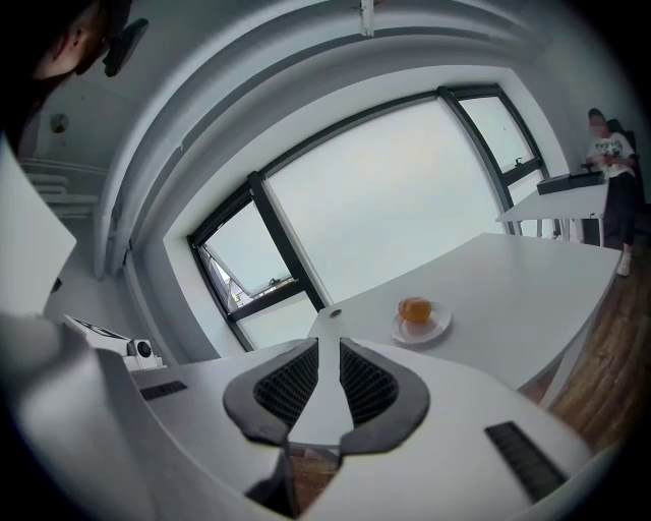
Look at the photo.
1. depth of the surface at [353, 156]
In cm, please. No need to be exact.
93
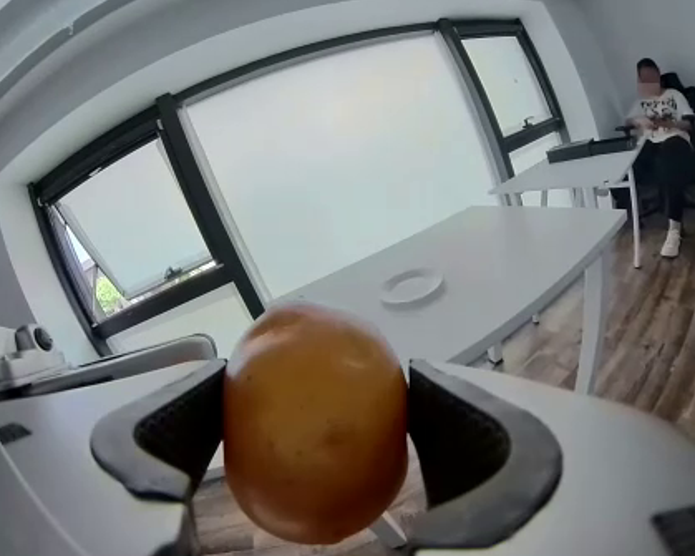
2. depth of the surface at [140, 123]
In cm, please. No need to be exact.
77
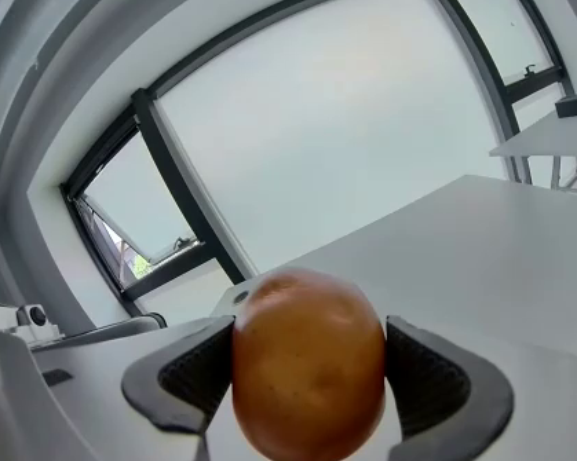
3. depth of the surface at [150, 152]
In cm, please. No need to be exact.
87
